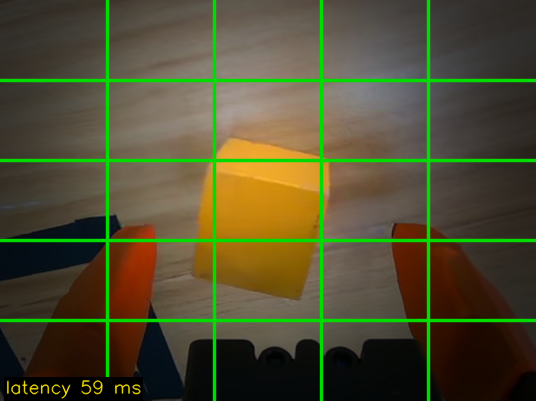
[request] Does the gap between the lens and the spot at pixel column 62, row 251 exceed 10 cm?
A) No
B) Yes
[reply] B
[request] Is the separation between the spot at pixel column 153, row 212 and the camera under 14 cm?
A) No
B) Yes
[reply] A
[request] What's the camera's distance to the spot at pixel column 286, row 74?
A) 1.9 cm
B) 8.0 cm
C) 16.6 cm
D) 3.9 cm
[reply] C
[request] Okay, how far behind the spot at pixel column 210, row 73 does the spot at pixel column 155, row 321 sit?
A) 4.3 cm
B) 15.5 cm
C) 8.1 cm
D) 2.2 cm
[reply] A
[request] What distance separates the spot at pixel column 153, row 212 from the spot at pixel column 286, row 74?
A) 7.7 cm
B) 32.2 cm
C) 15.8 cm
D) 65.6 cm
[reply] A
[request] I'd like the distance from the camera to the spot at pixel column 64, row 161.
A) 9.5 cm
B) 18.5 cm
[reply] B
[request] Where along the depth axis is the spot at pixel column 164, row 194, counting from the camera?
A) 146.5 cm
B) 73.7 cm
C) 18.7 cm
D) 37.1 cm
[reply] C
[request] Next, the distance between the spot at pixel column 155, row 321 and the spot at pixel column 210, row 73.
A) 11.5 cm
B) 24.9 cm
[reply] A
